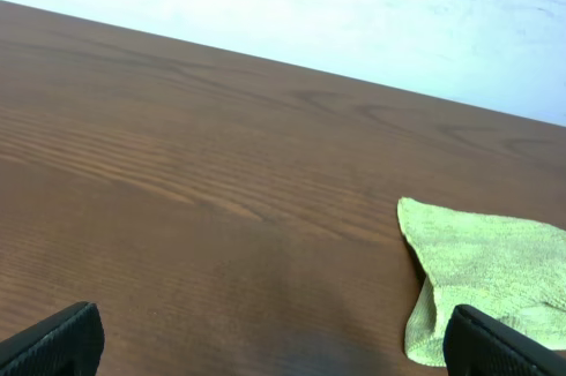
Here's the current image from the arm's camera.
the light green cloth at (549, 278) left or right of hand: right
end effector to the light green cloth axial (millimeters): 187
